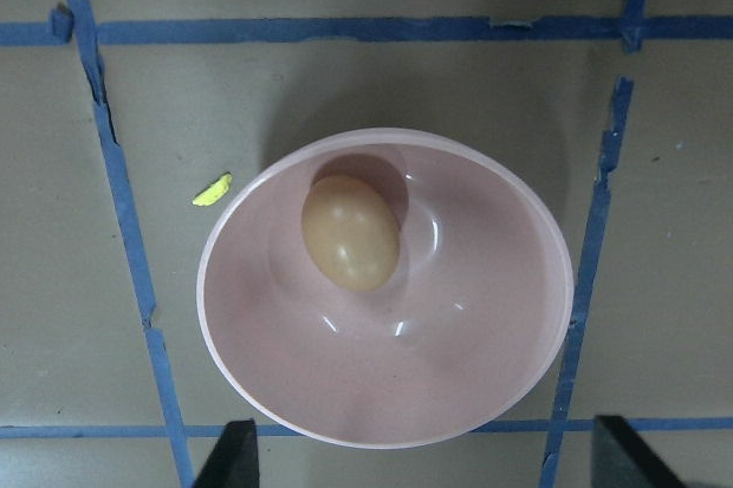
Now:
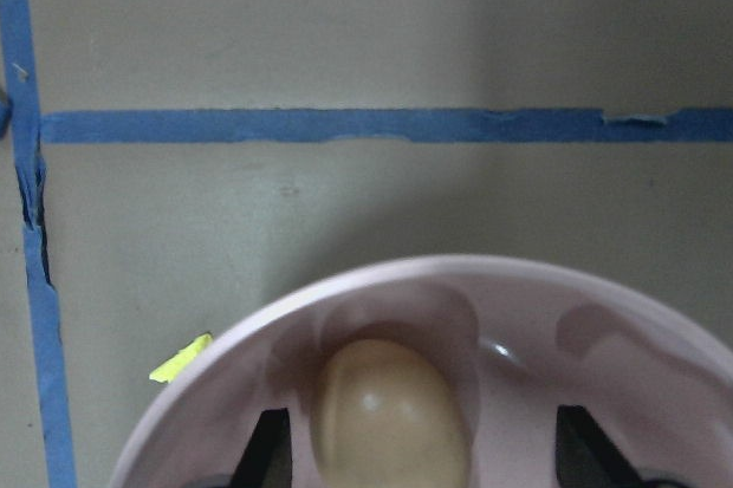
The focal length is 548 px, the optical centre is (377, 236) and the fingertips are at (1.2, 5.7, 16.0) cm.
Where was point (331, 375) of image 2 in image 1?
[313, 198]
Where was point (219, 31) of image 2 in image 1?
out of view
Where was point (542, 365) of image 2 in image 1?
[443, 187]
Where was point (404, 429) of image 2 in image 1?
[357, 226]
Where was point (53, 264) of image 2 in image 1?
[117, 129]
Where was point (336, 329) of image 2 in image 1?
[315, 171]
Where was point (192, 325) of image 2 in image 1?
[217, 168]
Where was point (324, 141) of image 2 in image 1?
[299, 41]
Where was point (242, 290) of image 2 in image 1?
[249, 144]
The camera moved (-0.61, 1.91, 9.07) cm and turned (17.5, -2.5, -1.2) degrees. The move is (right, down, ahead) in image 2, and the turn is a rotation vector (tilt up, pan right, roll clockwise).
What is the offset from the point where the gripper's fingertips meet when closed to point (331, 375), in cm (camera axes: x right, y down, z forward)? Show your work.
Match in image 1: (313, 198)
Lens distortion: small
Corrected for the turn = (313, 198) rotated by (-17.5, 2.5, 1.2) degrees = (335, 367)
Parallax in y = 367 − 375 = -8 px, too small to triangulate
Estimated depth ≈ 15.4 cm
Right of the camera = (x − centre x) × depth ÷ focal length = (331 − 377) × 15.4 ÷ 548 = -1.3 cm
Down from the camera = (y − centre y) × depth ÷ focal length = (375 − 236) × 15.4 ÷ 548 = 3.9 cm
Offset = (right, down, depth) − fingertips = (-1.3, 3.9, 15.4) − (1.2, 5.7, 16.0) = (-2.5, -1.8, -0.6) cm
Between the fingers? no
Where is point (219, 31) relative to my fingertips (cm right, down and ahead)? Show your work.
Match in image 1: out of view, so can't triangulate
Estimated depth ≈ 16.3 cm
Right of the camera = (x − centre x) × depth ÷ focal length = (219 − 377) × 16.3 ÷ 548 = -4.7 cm
Down from the camera = (y − centre y) × depth ÷ focal length = (31 − 236) × 16.3 ÷ 548 = -6.1 cm
Offset = (right, down, depth) − fingertips = (-4.7, -6.1, 16.3) − (1.2, 5.7, 16.0) = (-5.9, -11.8, 0.3) cm
Between the fingers? no
